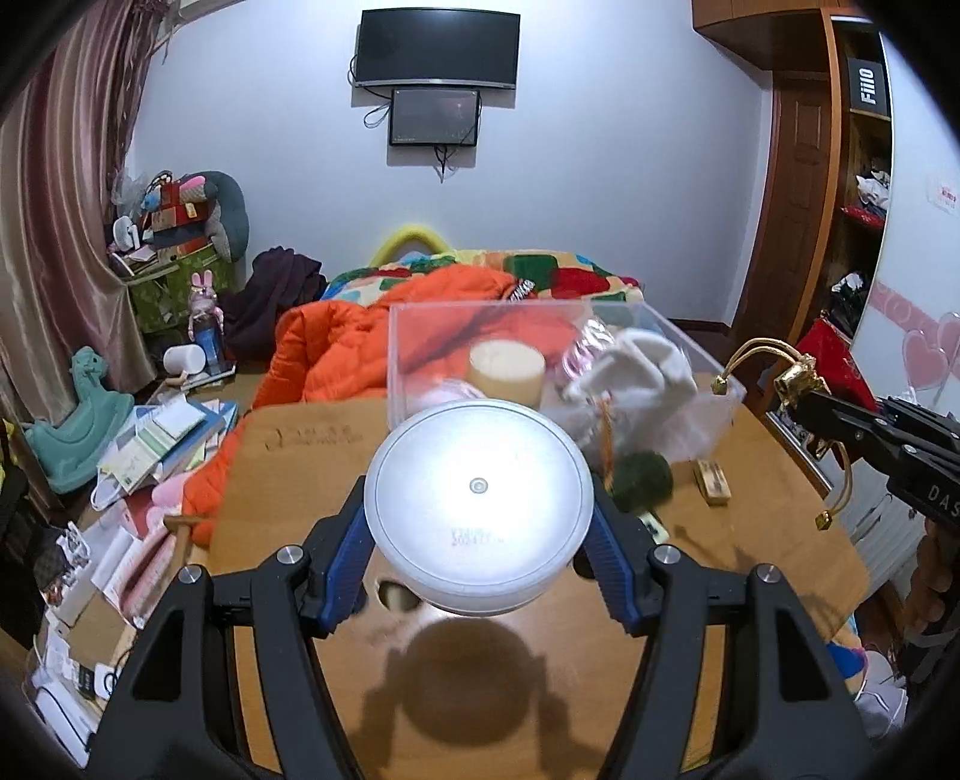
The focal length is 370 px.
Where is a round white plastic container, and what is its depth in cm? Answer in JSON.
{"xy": [478, 507], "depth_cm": 9.1}
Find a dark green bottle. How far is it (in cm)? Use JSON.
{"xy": [642, 473], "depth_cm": 21.4}
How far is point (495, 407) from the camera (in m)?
0.11
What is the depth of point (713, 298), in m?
2.18
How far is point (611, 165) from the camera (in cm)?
160.2
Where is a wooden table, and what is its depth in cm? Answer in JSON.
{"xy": [749, 540], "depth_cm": 21.0}
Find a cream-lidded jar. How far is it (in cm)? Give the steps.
Position in the image: (507, 372)
Edge pixels: (469, 361), (544, 380)
Span in pixels = sqrt((544 - 469)^2 + (380 - 361)^2) = 77 px
Physical span: about 5.2 cm
Depth = focal length * physical span / span in pixels = 370 * 5.2 / 77 = 25.0 cm
